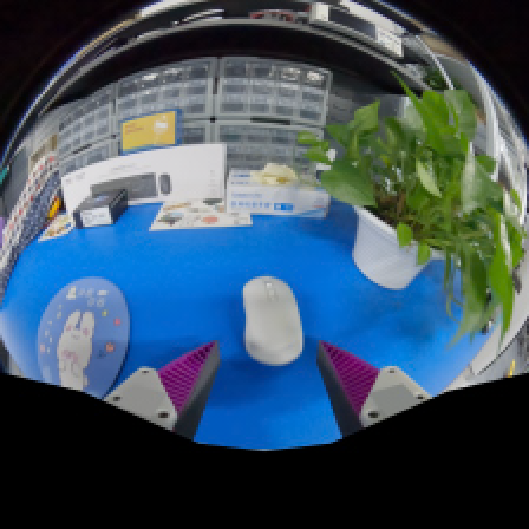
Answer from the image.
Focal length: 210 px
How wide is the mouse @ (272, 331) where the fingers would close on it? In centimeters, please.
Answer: Approximately 5.5 cm.
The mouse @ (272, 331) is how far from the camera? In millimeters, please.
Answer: It's about 199 mm away.
